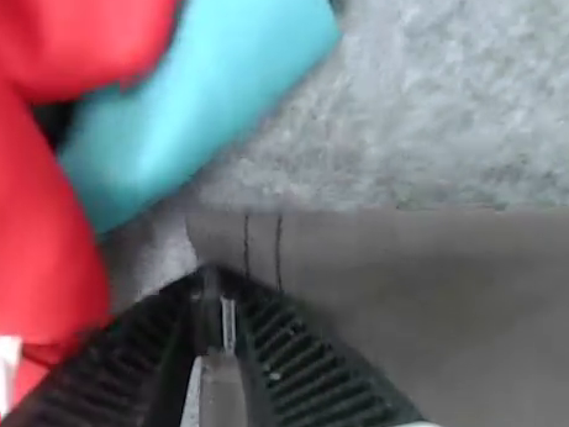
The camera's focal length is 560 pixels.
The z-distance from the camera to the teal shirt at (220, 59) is 0.091 metres.
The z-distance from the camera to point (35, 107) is 0.094 metres.
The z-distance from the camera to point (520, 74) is 0.109 metres.
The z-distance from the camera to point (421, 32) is 0.106 metres.
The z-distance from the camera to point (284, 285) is 0.121 metres.
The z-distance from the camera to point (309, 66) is 0.100 metres.
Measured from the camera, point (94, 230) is 0.104 metres away.
